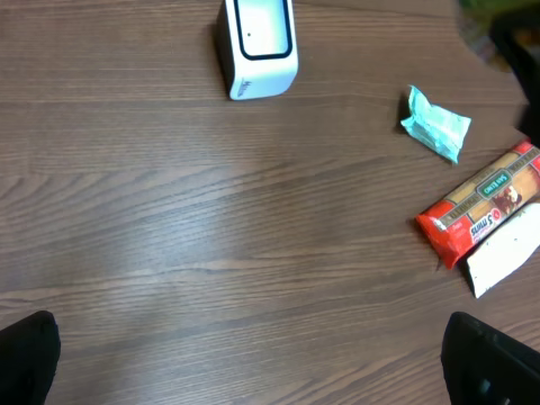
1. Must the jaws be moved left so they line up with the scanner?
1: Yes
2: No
2
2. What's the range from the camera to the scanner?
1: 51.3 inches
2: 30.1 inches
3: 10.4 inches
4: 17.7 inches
4
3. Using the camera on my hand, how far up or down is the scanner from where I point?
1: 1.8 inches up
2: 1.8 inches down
1
